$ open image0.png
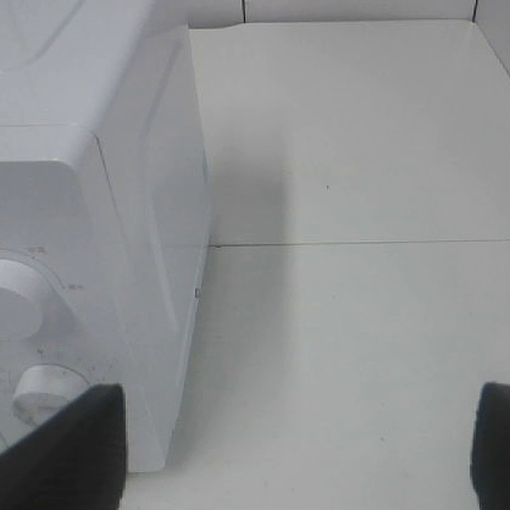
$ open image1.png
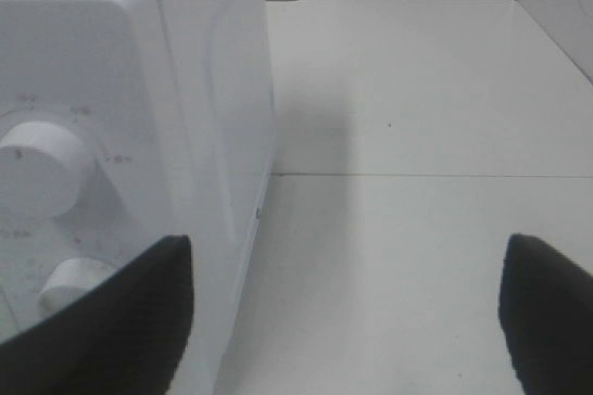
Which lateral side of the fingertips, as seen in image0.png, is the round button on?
Left
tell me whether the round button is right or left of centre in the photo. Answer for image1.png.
Left
